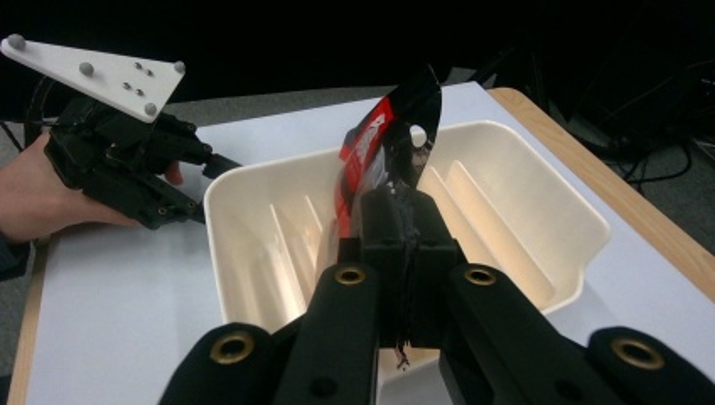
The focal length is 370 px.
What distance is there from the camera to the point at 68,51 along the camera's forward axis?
200mm

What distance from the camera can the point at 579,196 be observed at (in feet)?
0.808

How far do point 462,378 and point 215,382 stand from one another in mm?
45

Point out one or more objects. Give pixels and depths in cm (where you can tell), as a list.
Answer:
- ribbed cream tray (521, 191): 28.6 cm
- glossy black-and-red packet (388, 140)

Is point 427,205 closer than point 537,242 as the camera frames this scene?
Yes

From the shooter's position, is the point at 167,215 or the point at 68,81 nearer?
the point at 68,81

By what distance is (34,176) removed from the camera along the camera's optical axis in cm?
24.8

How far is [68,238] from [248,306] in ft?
0.565

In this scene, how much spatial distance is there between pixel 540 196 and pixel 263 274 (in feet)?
0.719

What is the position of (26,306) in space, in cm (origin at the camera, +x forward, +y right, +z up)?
(26.7, -24.3, -7.6)

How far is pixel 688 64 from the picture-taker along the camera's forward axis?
1079 mm

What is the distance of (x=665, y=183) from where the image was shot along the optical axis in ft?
4.485

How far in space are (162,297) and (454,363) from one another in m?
0.263

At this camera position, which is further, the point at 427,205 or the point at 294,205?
the point at 294,205

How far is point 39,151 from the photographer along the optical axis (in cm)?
25.1

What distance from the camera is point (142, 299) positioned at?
27.2 cm

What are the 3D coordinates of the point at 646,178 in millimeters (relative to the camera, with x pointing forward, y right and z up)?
(1376, 1097, 91)

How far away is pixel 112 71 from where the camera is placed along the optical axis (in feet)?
0.699
